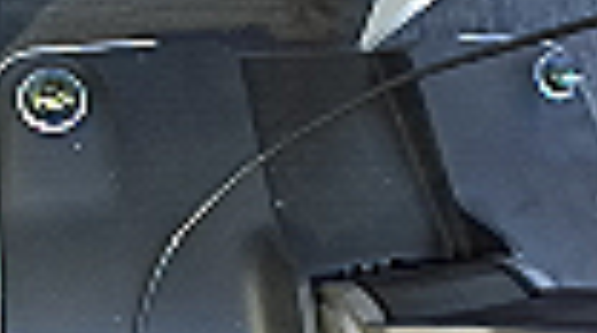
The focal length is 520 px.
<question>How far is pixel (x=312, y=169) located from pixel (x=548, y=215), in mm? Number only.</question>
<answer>253</answer>
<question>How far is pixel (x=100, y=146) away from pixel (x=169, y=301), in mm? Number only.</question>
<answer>140</answer>
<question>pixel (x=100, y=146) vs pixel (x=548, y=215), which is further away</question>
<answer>pixel (x=548, y=215)</answer>
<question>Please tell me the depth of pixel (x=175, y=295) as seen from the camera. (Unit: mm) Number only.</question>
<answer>392</answer>
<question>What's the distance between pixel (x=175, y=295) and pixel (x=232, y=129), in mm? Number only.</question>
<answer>158</answer>
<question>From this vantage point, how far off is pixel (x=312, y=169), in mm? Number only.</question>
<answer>518</answer>
